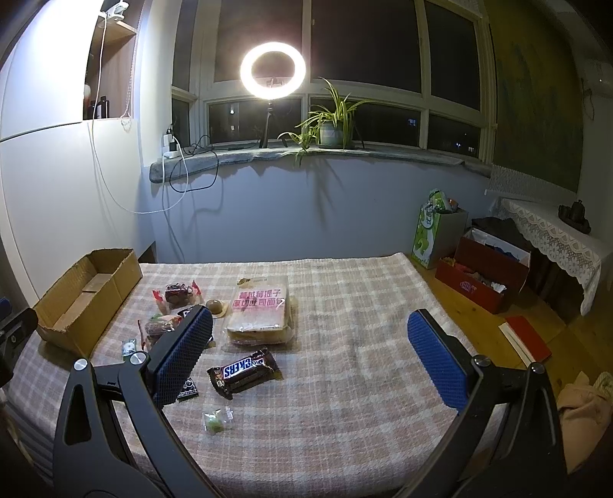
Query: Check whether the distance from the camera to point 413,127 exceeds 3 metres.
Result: No.
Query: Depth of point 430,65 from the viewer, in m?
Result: 1.229 metres.
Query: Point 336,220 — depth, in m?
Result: 0.903 metres.
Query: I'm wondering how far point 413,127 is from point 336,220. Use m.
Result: 1.169 metres.
